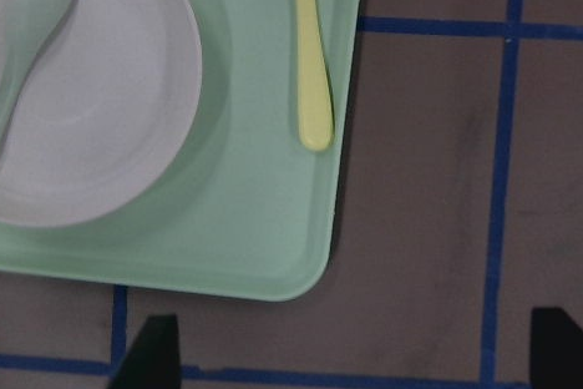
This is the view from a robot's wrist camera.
how far the plate at 107,105 from gripper fingers
In millimetres, please.
Answer: 266 mm.
In which lateral direction, left or right, does the tray at 234,223 sit relative to the gripper?
Answer: Left.
how far is the tray at 234,223 in front of gripper along the direction its pointing
In millimetres, please.
Answer: 216 mm.
